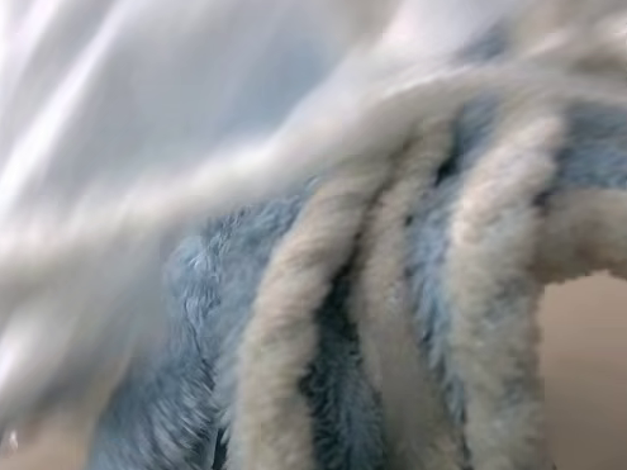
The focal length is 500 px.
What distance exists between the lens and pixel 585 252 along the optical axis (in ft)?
0.203

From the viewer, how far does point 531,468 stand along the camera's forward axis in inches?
2.23

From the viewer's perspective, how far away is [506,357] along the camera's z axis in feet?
0.186

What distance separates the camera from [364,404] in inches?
2.35

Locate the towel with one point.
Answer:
[403, 370]

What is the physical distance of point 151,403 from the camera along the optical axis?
0.089 meters

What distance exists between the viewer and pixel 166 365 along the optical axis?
0.088 meters
